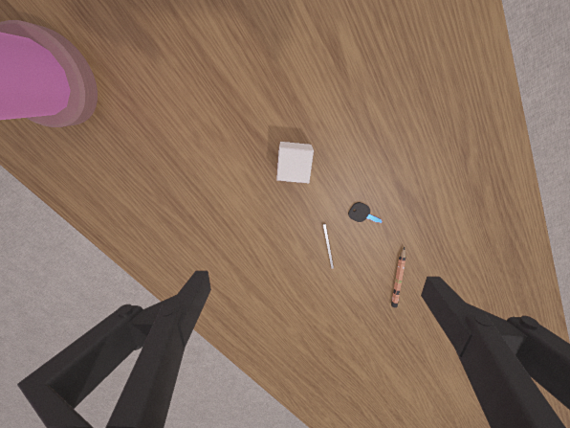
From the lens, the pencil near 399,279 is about 34.6 centimetres away.
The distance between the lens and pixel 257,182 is 29.5 centimetres.
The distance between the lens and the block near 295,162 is 24.8 centimetres.
